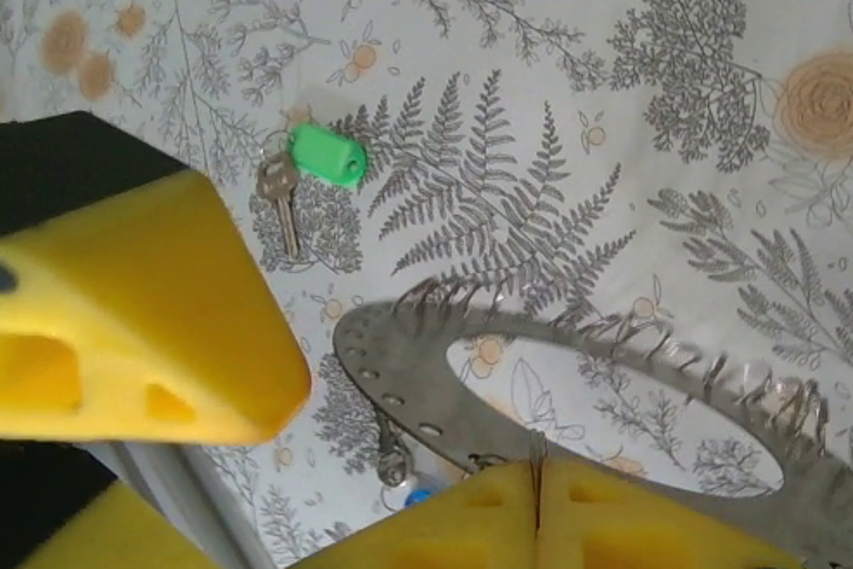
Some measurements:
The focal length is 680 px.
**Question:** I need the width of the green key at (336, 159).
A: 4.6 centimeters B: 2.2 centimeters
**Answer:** B

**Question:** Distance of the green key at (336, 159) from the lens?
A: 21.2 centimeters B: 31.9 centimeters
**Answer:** B

